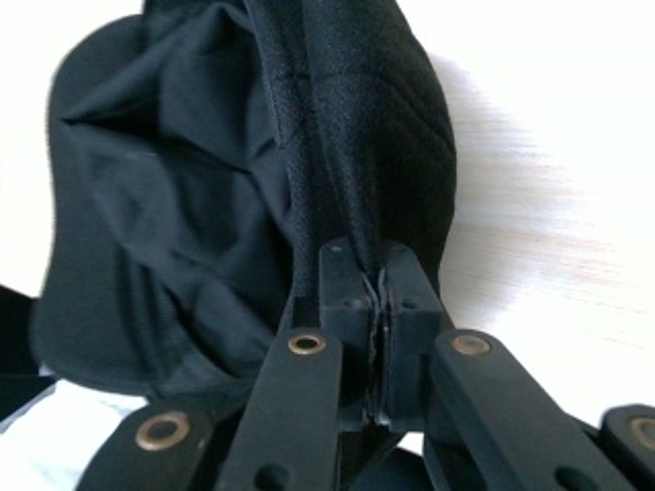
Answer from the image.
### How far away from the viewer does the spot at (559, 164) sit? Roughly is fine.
17 cm.

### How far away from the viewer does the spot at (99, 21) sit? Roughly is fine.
32 cm.

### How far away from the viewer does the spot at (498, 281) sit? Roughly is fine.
19 cm.

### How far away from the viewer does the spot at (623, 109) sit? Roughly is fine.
16 cm.

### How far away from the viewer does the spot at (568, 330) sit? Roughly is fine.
17 cm.

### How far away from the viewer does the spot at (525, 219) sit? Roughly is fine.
18 cm.

